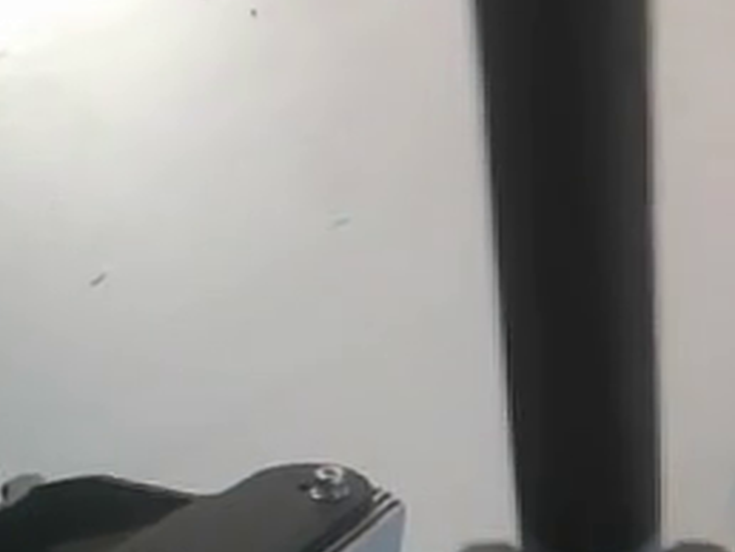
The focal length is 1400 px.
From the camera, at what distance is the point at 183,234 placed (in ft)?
1.57

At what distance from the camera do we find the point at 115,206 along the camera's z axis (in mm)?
492

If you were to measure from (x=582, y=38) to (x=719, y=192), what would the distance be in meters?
0.38

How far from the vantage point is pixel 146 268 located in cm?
47.0

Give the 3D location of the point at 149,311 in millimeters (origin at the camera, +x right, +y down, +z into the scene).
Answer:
(-68, 11, 457)

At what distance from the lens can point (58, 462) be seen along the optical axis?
42.2 cm

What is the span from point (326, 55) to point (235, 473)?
18.7 centimetres

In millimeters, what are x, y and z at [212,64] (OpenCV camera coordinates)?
(-57, -79, 537)

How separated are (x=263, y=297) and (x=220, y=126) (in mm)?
87

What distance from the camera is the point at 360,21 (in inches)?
21.30

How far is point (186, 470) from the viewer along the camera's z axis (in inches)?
16.21

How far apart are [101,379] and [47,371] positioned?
1.8 centimetres

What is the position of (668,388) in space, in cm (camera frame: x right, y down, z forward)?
(8.7, 3.3, 40.0)

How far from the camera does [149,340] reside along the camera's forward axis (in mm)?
448

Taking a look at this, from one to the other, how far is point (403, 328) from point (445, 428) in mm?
42

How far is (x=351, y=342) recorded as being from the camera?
433 mm

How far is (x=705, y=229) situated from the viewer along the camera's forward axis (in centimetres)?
44.0
